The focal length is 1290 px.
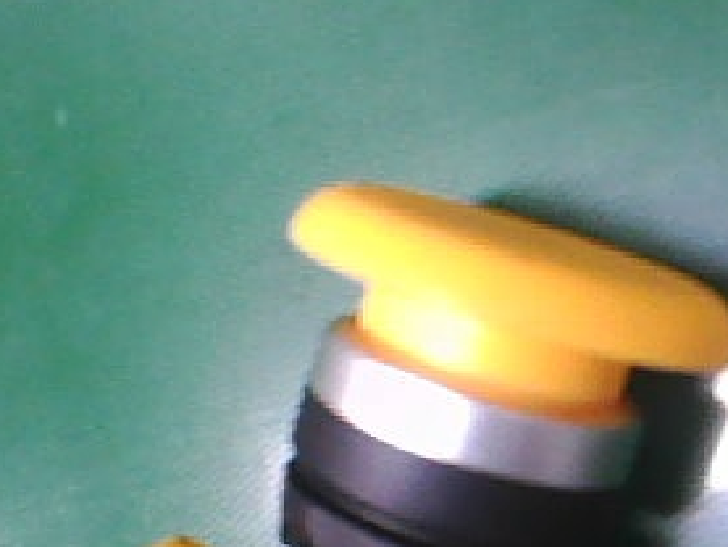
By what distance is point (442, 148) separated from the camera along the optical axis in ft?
0.451

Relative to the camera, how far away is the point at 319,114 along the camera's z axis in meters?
0.144

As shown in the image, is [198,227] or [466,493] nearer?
[466,493]

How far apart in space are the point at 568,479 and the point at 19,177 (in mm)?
90

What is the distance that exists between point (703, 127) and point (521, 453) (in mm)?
42

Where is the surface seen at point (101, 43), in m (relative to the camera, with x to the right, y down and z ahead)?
(-0.032, -0.028, 0.158)

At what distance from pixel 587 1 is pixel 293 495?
0.190ft

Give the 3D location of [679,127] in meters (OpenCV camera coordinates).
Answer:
(0.030, -0.014, 0.127)

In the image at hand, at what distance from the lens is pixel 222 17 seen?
0.151 metres

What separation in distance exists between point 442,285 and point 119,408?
65 mm

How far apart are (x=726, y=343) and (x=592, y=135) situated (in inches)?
1.17

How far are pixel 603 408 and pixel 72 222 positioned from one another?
78 mm

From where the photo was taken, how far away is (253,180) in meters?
0.148

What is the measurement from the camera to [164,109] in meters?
0.154

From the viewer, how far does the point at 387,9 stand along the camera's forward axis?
14.1 cm

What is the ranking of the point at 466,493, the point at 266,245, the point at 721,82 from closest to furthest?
the point at 466,493
the point at 721,82
the point at 266,245

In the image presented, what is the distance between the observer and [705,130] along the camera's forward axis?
125 mm

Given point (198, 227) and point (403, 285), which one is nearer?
point (403, 285)

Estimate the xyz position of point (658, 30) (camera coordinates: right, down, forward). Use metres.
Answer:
(0.028, -0.023, 0.128)

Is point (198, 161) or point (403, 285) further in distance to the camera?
point (198, 161)

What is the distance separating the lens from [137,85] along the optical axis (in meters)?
0.156

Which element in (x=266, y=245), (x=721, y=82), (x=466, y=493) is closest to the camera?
(x=466, y=493)

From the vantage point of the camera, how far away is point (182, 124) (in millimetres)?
153
